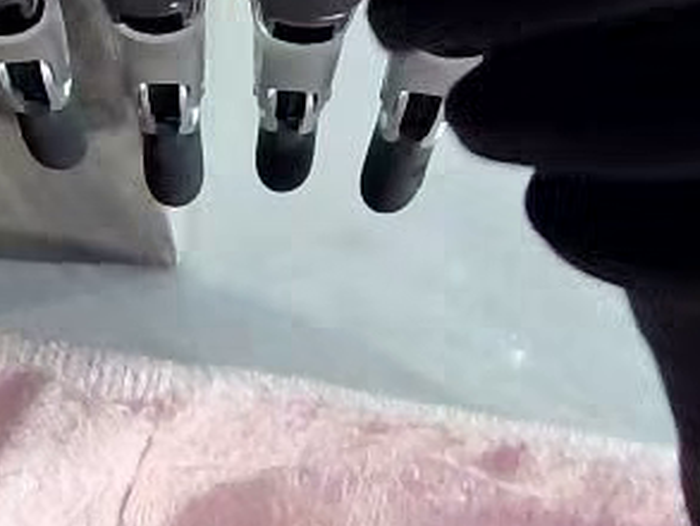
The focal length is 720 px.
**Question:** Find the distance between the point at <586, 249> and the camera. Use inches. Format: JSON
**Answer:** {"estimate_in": 2.6}

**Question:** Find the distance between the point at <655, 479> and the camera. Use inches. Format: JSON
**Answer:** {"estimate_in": 8.4}

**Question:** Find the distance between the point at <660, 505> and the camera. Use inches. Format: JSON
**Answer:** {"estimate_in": 8.2}

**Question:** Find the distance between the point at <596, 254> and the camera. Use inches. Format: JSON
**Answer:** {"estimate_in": 2.6}

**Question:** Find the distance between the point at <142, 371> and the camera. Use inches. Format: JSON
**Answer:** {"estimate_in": 8.3}

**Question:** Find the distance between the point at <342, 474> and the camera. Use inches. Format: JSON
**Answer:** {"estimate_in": 8.0}

